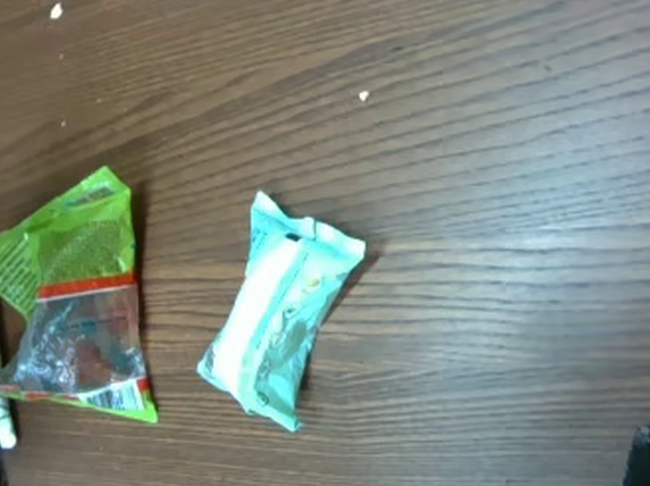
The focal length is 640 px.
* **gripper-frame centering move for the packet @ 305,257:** left by 0.005 meters and down by 0.095 meters
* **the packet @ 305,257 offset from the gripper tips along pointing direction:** 0.245 meters
